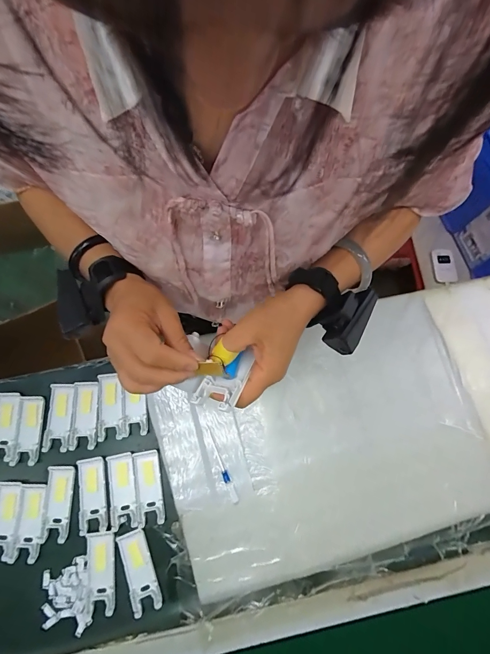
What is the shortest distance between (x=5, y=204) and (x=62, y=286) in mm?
1250

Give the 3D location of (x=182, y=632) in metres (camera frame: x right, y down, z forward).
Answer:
(-0.088, 0.426, 0.444)

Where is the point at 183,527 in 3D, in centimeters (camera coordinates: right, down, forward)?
(-9.2, 29.8, 47.5)

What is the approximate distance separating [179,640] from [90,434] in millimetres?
314

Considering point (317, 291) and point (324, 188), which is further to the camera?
point (317, 291)

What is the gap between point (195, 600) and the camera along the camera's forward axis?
45.6 centimetres

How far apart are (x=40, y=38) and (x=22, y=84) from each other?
0.099 ft

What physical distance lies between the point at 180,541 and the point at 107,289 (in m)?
0.388

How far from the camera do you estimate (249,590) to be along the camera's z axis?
0.454m

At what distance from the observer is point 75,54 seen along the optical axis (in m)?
0.195

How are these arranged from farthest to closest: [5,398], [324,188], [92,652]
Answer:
[5,398] → [92,652] → [324,188]

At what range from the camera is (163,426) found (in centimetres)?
51.2

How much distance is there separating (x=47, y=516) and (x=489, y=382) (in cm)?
73.4

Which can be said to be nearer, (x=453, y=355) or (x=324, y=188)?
(x=324, y=188)

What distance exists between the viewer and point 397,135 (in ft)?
0.718

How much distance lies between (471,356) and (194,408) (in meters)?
0.472

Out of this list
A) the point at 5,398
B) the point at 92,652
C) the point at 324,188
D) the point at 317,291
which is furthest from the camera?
the point at 5,398

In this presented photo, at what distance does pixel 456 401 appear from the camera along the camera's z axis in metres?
0.518

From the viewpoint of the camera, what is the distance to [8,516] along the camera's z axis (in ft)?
1.591

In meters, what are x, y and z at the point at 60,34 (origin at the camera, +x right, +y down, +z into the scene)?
(-0.108, -0.171, 0.187)

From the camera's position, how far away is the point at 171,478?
489 mm

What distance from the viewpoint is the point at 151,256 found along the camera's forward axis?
301mm

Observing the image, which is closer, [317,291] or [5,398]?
[317,291]
